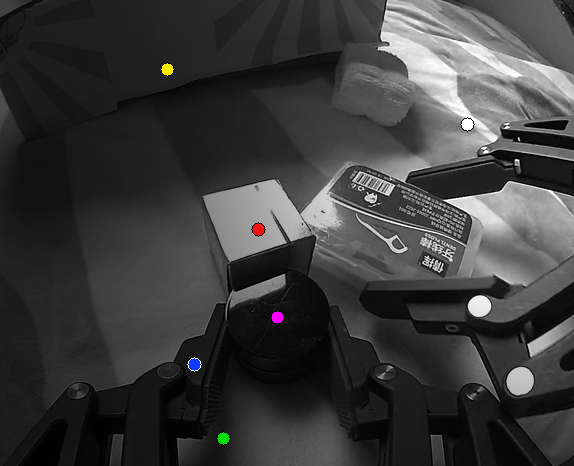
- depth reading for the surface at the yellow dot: 0.18 m
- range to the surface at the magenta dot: 0.10 m
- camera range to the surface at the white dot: 0.21 m
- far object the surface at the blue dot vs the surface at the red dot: The surface at the red dot
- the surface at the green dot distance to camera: 0.09 m
